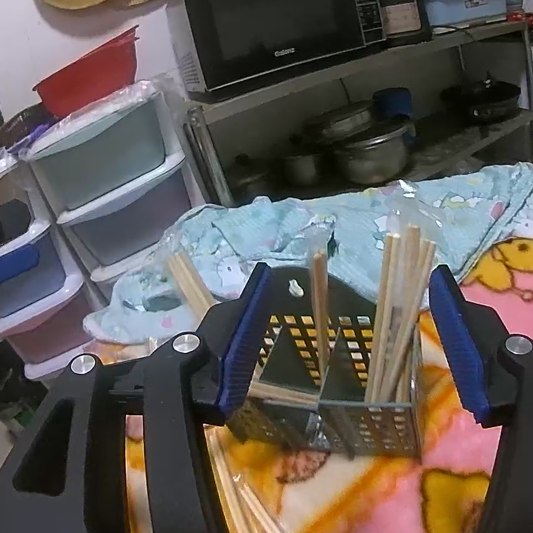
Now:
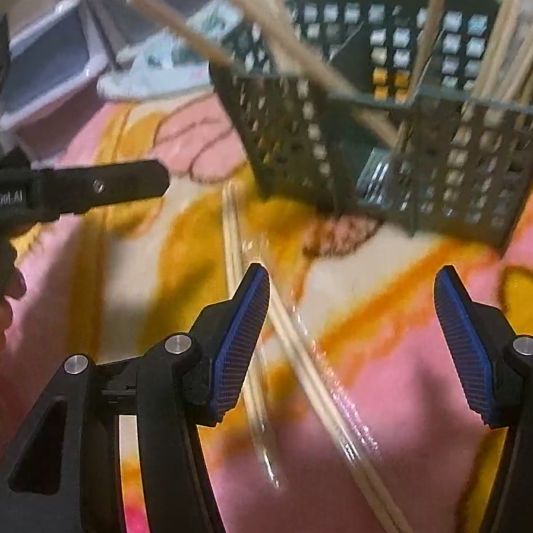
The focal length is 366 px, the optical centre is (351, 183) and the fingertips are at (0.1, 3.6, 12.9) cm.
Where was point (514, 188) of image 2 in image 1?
[408, 434]
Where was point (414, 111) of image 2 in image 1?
[320, 411]
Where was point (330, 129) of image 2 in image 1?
[273, 413]
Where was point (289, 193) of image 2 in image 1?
[259, 438]
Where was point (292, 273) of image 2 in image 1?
[272, 495]
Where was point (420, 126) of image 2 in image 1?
[330, 413]
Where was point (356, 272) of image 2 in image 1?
[316, 491]
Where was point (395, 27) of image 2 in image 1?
[305, 326]
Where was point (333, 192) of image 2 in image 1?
[289, 441]
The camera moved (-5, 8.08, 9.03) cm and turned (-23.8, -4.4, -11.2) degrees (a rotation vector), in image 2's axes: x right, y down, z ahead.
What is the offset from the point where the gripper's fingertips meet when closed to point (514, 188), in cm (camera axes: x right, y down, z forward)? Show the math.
Match in image 1: (408, 434)
Lens distortion: too large to triangulate
Estimated depth ≈ 17.2 cm
Right of the camera ≈ 8.3 cm
Down from the camera ≈ 0.3 cm
From the fingertips = (right, down, depth) − fingertips = (8.3, 0.3, 17.2) − (0.1, 3.6, 12.9) = (8.2, -3.3, 4.3) cm
Is that point where the fingertips would close? no
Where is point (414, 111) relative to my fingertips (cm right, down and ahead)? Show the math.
Match in image 1: (320, 411)
Lens distortion: too large to triangulate
Estimated depth ≈ 15.7 cm
Right of the camera = (x − centre x) × depth / focal length = (414 − 351) × 15.7 / 366 = 2.7 cm
Down from the camera = (y − centre y) × depth / focal length = (111 − 183) × 15.7 / 366 = -3.1 cm
From the fingertips = (right, down, depth) − fingertips = (2.7, -3.1, 15.7) − (0.1, 3.6, 12.9) = (2.6, -6.7, 2.8) cm
Is that point where the fingertips would close? no
